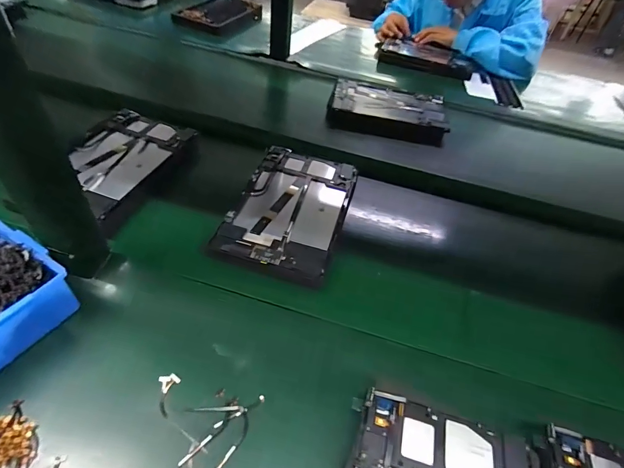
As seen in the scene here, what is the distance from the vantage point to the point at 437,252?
0.518m

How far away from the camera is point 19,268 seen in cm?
33.9

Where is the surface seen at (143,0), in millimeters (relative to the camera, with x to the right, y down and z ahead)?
(-476, -659, 1007)

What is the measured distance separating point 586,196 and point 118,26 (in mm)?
1323

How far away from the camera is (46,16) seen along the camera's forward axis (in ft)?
3.075

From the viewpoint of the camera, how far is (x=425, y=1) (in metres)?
1.048

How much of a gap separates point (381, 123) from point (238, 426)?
0.596 metres

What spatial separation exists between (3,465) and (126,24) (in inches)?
48.69

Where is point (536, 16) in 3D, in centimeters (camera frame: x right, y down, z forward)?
(56.7, -55.0, 89.9)

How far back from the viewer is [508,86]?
90.4cm

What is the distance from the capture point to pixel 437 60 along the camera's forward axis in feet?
2.963

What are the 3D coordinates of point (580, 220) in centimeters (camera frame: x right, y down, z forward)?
(45.6, -2.2, 60.6)

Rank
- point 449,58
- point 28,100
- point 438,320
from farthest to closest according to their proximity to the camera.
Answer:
point 449,58 > point 438,320 > point 28,100

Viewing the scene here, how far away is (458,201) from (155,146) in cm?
62.6

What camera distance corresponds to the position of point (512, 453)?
12.45 inches

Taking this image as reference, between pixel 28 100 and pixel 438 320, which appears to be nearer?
pixel 28 100

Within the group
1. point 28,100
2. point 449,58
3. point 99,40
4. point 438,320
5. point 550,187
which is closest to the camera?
point 28,100

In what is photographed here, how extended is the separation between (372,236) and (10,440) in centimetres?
44.0

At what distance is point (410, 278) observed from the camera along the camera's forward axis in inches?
19.01

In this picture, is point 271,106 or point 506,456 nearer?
point 506,456

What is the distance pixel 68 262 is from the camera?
37.7cm

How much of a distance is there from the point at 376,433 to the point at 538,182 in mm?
596

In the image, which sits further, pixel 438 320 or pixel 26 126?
pixel 438 320
